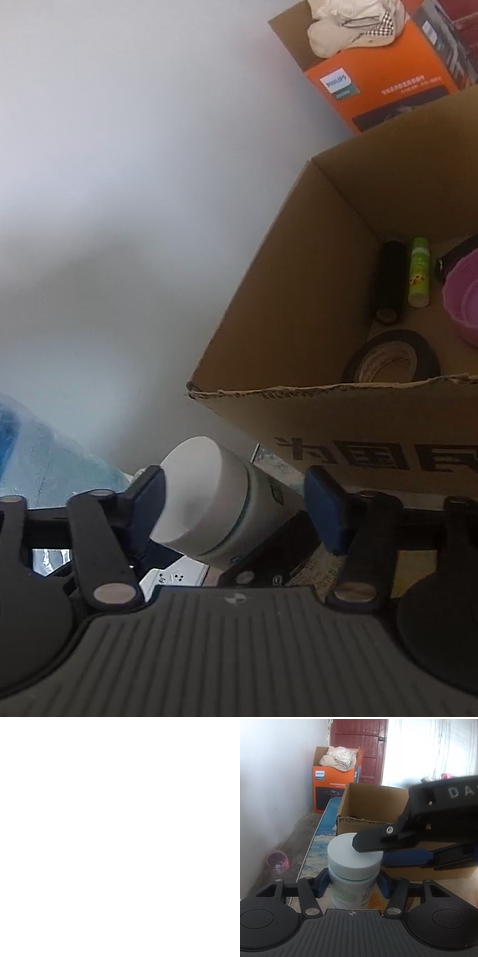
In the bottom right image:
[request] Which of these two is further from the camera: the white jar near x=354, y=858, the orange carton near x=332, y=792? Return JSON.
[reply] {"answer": "orange carton"}
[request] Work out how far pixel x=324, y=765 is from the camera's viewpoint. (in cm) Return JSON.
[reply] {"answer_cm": 111.8}
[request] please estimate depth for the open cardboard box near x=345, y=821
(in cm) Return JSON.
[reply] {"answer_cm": 15.3}
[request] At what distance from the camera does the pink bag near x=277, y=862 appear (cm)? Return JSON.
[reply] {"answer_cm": 70.7}
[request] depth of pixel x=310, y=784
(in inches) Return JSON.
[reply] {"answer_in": 51.9}
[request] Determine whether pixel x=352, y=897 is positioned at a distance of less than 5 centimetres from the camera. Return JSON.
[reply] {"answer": false}
